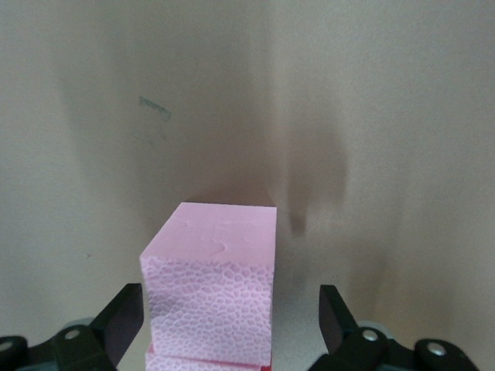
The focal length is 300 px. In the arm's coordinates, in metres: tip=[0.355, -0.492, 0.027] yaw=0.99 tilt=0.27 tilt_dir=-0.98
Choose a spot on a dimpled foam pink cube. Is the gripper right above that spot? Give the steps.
Dimpled foam pink cube: at (213, 286)
Going straight down, the gripper lands at: (231, 302)
Offset right in the picture ≈ -0.003 m
Offset up in the picture ≈ 0.028 m
Picture right, in the arm's axes = (cos(yaw), sin(yaw)) = (cos(0.99), sin(0.99)) = (0.549, 0.836)
Picture up, in the arm's axes = (-sin(yaw), cos(yaw)) = (-0.836, 0.549)
Move = offset right * picture right + offset up * picture up = -0.003 * (0.549, 0.836) + 0.028 * (-0.836, 0.549) = (-0.025, 0.013) m
Target = tip + move = (0.355, -0.492) + (-0.025, 0.013) = (0.330, -0.479) m
Distance to move = sqrt((-0.025)^2 + 0.013^2) = 0.028 m
Lined up (within 0.02 m)? 0.028 >= 0.02, so no
